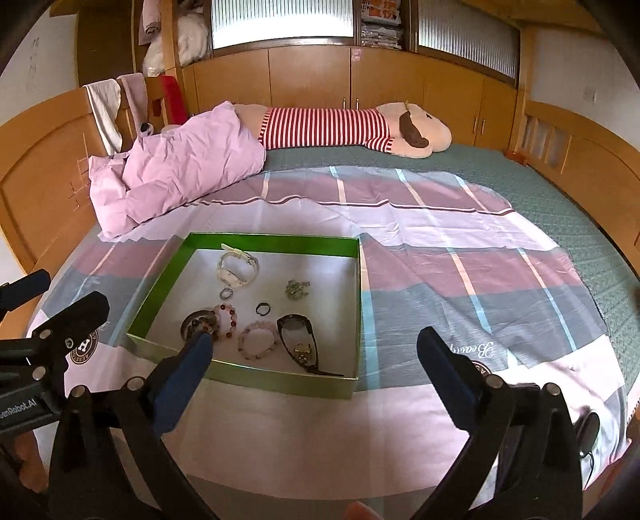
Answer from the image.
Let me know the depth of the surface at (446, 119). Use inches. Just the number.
40.9
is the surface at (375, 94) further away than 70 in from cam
No
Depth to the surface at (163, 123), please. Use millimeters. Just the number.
849
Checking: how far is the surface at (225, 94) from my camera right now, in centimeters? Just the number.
94.9
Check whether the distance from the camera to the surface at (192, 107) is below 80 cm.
No
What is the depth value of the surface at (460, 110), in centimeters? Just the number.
99.4
